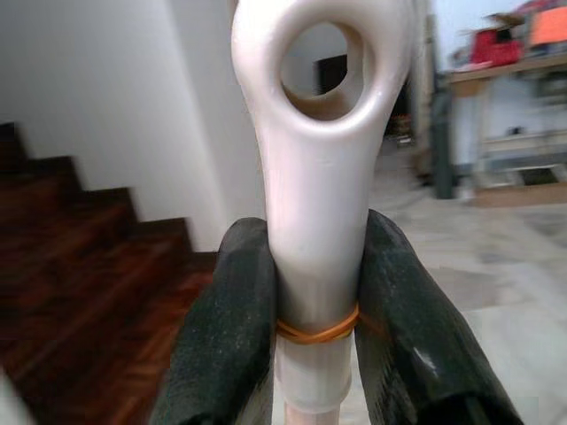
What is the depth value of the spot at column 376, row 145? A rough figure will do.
6 centimeters
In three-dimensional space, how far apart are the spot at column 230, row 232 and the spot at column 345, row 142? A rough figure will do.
5 centimeters
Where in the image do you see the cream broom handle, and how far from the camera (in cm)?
column 319, row 177, 6 centimeters
